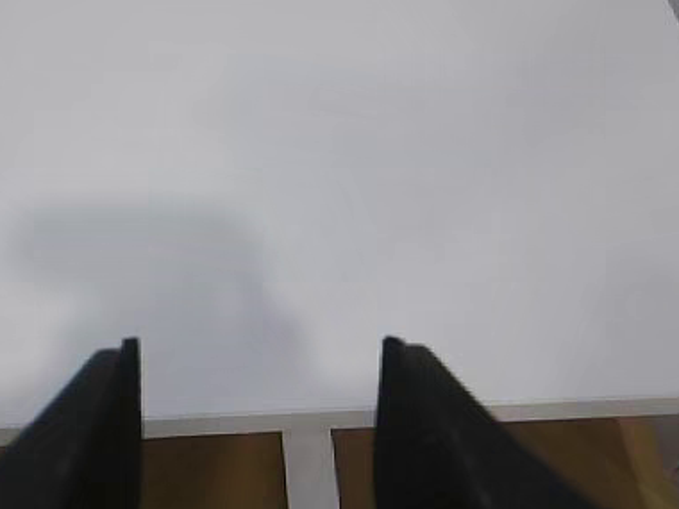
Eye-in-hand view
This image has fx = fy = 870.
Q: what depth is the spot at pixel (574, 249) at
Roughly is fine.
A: The camera sees the spot at pixel (574, 249) at a depth of 39 centimetres.
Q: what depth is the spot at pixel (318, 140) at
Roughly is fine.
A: The camera sees the spot at pixel (318, 140) at a depth of 41 centimetres.
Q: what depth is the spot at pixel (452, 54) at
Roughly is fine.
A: The camera sees the spot at pixel (452, 54) at a depth of 45 centimetres.
